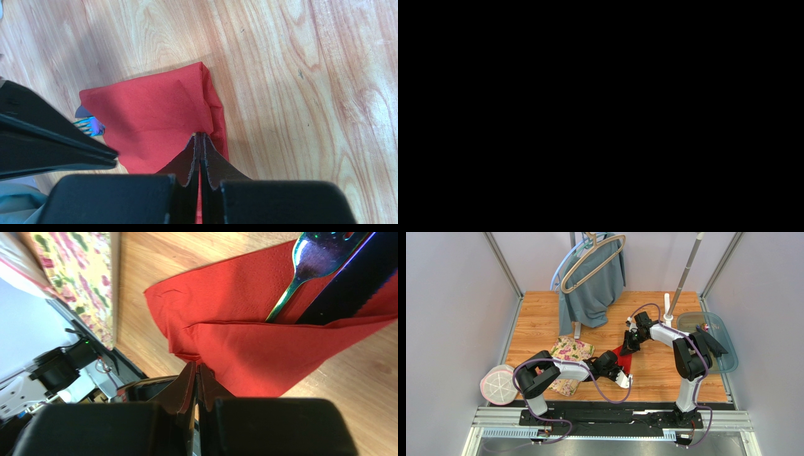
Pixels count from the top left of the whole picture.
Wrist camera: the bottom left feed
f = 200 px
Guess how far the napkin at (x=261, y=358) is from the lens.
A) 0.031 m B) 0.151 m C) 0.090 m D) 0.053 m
B

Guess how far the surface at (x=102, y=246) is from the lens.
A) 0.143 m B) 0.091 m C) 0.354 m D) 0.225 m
D

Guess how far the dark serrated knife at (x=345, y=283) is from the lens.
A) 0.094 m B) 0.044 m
A

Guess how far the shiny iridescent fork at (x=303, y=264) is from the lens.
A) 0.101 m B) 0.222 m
A

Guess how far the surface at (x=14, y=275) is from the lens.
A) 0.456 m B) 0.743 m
A

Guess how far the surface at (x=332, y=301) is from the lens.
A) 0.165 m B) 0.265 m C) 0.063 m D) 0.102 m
D

